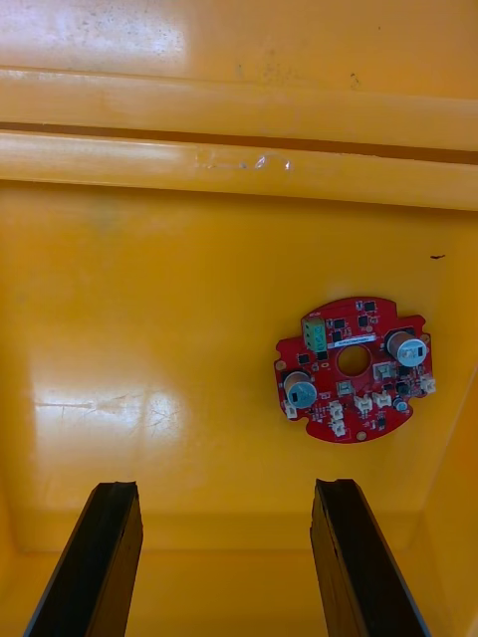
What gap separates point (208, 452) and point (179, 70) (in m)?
0.22

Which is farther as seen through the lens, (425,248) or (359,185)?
(425,248)

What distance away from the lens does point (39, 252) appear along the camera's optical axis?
203 mm

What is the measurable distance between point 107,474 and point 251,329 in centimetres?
14.4

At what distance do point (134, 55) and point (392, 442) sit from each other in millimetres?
270

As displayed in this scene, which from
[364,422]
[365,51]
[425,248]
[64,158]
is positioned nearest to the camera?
[64,158]

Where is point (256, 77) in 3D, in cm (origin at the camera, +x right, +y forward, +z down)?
(1.2, 17.5, -10.5)

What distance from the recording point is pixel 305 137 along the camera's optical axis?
12.6 cm

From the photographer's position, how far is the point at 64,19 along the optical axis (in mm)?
164

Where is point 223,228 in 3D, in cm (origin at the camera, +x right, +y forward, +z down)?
(-0.3, 20.2, -4.1)

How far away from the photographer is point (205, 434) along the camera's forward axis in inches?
10.00

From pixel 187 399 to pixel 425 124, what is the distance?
0.19 meters

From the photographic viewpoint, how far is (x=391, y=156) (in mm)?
130

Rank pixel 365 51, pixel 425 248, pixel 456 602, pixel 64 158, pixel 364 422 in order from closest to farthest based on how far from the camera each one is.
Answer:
pixel 64 158
pixel 365 51
pixel 425 248
pixel 364 422
pixel 456 602

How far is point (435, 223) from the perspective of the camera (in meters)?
0.21

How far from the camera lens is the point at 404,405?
23.3cm

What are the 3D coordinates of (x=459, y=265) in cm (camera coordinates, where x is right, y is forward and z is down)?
(12.8, 21.6, -2.4)

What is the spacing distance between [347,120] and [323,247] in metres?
0.09

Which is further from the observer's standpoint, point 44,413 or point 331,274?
point 44,413

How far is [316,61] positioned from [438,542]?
318 millimetres

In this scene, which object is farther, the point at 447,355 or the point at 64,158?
the point at 447,355

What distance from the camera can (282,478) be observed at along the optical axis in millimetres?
272

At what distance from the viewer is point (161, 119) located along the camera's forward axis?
0.12 metres
